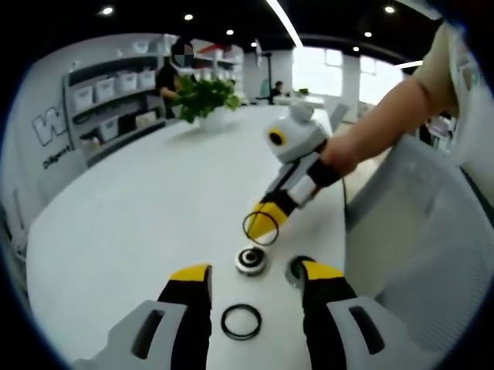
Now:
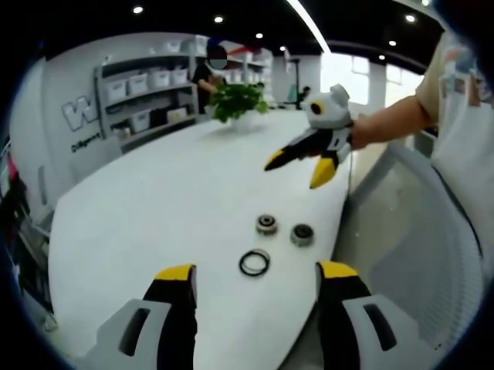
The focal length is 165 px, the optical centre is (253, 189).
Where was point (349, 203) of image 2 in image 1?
[349, 215]
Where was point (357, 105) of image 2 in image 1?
[330, 96]
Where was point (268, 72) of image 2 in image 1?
[239, 68]
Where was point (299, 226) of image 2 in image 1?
[297, 261]
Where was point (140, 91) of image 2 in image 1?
[108, 97]
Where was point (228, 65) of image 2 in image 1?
[197, 63]
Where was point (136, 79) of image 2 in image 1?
[103, 84]
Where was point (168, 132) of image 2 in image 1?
[135, 138]
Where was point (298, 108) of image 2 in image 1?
[271, 103]
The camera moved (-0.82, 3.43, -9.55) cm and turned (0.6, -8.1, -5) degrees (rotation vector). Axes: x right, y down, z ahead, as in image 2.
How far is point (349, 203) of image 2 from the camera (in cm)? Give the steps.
In image 1: (349, 215)
Lens distortion: too large to triangulate
Depth by eye ≈ 34.5 cm
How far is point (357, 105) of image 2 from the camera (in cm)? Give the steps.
In image 1: (330, 96)
Lens distortion: too large to triangulate
Depth by eye ≈ 349.2 cm
